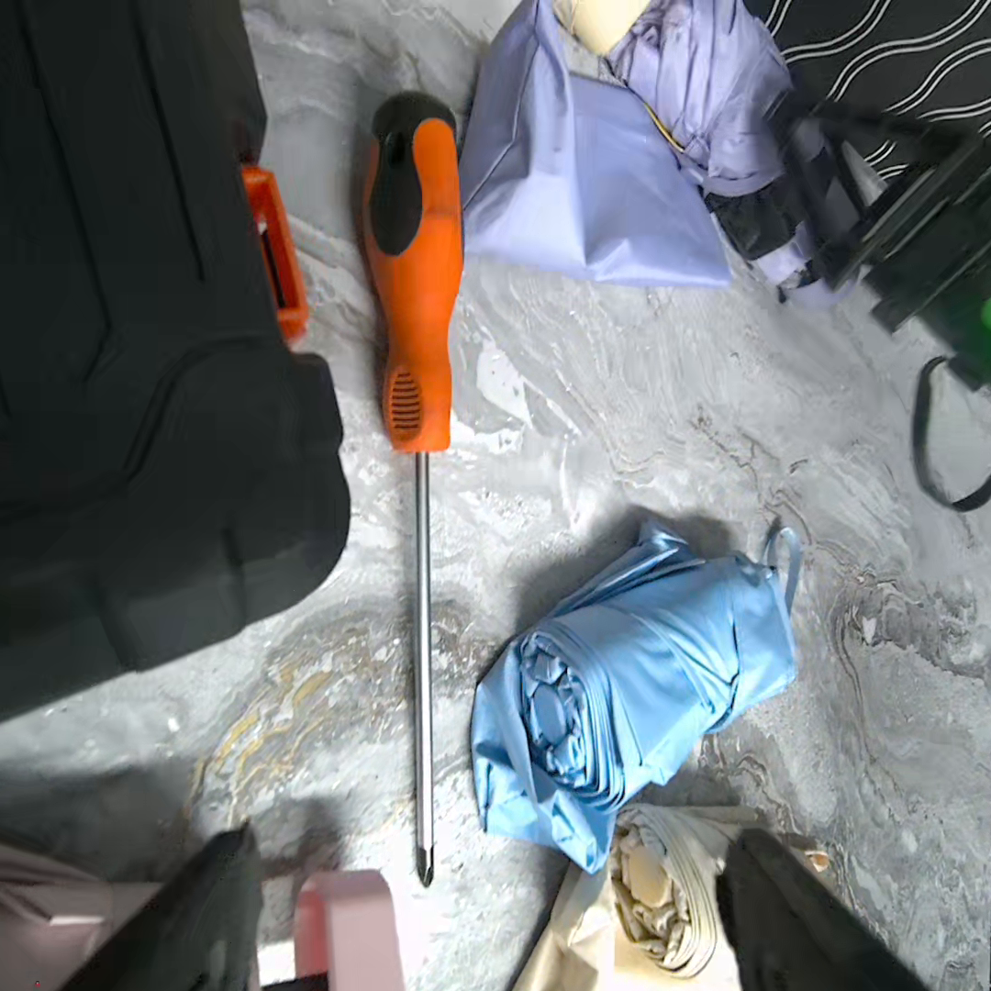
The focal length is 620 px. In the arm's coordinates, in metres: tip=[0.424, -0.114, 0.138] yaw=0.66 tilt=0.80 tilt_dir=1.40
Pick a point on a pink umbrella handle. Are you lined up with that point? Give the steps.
Pink umbrella handle: at (343, 983)
Spot straight below the gripper: (259, 706)
Gap right in the image ~ 0.012 m
Gap up in the image ~ -0.065 m
Image right, in the arm's axes = (cos(yaw), sin(yaw)) = (cos(0.66), sin(0.66)) = (0.790, 0.613)
Image up, in the arm's axes = (-sin(yaw), cos(yaw)) = (-0.613, 0.790)
Move = gap right * image right + gap up * image up = 0.012 * (0.790, 0.613) + (-0.065) * (-0.613, 0.790) = (0.049, -0.044) m
Goal = tip + move = (0.424, -0.114) + (0.049, -0.044) = (0.473, -0.158) m
Distance to move = sqrt(0.049**2 + (-0.044)**2) = 0.066 m
Lined up (within 0.02 m)? 0.066 >= 0.02, so no
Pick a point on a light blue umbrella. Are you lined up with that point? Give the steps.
Light blue umbrella: at (629, 687)
Spot straight below the gripper: (259, 706)
Gap right in the image ~ 0.125 m
Gap up in the image ~ -0.004 m
Image right, in the arm's axes = (cos(yaw), sin(yaw)) = (cos(0.66), sin(0.66)) = (0.790, 0.613)
Image up, in the arm's axes = (-sin(yaw), cos(yaw)) = (-0.613, 0.790)
Move = gap right * image right + gap up * image up = 0.125 * (0.790, 0.613) + (-0.004) * (-0.613, 0.790) = (0.101, 0.073) m
Goal = tip + move = (0.424, -0.114) + (0.101, 0.073) = (0.525, -0.041) m
Distance to move = sqrt(0.101**2 + 0.073**2) = 0.125 m
Lined up (within 0.02 m)? 0.125 >= 0.02, so no
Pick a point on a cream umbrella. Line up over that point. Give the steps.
Cream umbrella: at (650, 915)
Spot straight below the gripper: (259, 706)
Gap right in the image ~ 0.149 m
Gap up in the image ~ -0.097 m
Image right, in the arm's axes = (cos(yaw), sin(yaw)) = (cos(0.66), sin(0.66)) = (0.790, 0.613)
Image up, in the arm's axes = (-sin(yaw), cos(yaw)) = (-0.613, 0.790)
Move = gap right * image right + gap up * image up = 0.149 * (0.790, 0.613) + (-0.097) * (-0.613, 0.790) = (0.177, 0.015) m
Goal = tip + move = (0.424, -0.114) + (0.177, 0.015) = (0.601, -0.099) m
Distance to move = sqrt(0.177**2 + 0.015**2) = 0.178 m
Lined up to begin with (within 0.02 m)? 0.178 >= 0.02, so no
